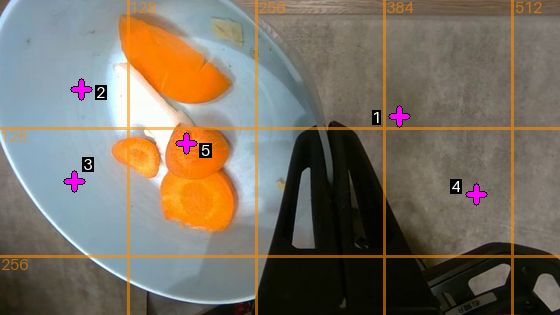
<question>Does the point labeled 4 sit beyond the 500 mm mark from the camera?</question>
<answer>yes</answer>
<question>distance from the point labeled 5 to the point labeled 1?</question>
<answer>approximately 673 mm</answer>
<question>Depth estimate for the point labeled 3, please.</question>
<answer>approximately 149 mm</answer>
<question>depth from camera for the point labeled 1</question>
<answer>approximately 744 mm</answer>
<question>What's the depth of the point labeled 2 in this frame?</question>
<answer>approximately 142 mm</answer>
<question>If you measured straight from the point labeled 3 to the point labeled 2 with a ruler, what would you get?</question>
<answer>approximately 38 mm</answer>
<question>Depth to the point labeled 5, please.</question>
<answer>approximately 142 mm</answer>
